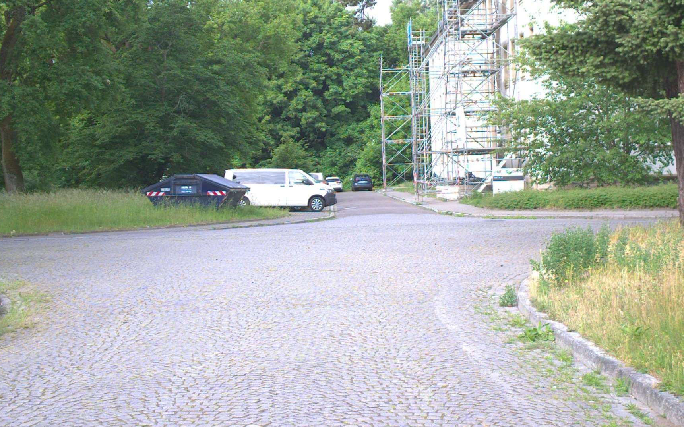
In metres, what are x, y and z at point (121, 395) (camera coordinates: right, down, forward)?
(-1.57, 1.29, 9.73)

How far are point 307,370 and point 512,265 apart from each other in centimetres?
1201

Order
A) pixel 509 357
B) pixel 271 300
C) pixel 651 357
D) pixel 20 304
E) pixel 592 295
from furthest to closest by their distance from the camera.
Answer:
pixel 20 304 → pixel 271 300 → pixel 592 295 → pixel 509 357 → pixel 651 357

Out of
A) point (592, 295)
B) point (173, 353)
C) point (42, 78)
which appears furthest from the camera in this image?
point (42, 78)

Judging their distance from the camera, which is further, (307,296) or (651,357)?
(307,296)

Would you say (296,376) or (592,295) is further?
(592,295)

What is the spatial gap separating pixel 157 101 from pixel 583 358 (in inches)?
2664

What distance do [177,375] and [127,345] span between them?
8.30ft

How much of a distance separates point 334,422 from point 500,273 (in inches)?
493

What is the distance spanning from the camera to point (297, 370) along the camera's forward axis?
426 inches

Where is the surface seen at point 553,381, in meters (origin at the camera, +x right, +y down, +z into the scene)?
(1.61, 1.27, 10.37)

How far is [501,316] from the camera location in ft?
49.3

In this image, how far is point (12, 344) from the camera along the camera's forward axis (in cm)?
1429

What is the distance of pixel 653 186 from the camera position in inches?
1769

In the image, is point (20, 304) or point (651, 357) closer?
point (651, 357)

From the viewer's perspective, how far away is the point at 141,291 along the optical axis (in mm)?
19312

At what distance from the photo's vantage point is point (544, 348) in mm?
12493

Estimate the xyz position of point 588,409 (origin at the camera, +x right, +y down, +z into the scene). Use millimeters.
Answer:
(1637, 1294, 9047)

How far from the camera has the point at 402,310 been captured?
51.5ft

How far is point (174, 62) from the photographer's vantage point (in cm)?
7582

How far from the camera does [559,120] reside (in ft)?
160

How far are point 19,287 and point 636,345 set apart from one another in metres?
13.1

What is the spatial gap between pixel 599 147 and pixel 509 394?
39.6 meters
